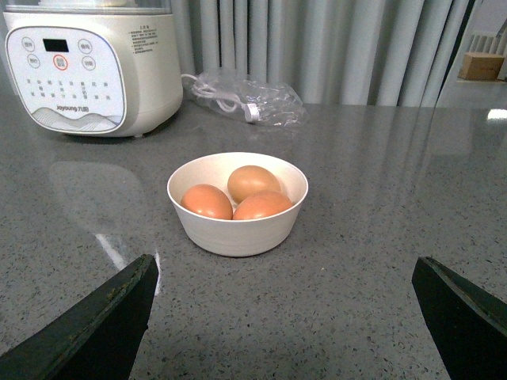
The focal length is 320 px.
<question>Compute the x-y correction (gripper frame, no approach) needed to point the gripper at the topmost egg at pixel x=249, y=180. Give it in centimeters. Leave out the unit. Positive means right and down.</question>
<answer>-1.3, 6.4</answer>
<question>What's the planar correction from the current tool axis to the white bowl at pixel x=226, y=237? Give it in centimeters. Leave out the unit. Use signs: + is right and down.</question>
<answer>-2.9, 7.5</answer>
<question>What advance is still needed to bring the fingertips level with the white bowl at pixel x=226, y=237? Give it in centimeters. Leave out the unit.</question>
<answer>11.0</answer>
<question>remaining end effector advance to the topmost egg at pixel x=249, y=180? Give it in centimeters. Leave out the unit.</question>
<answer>18.0</answer>
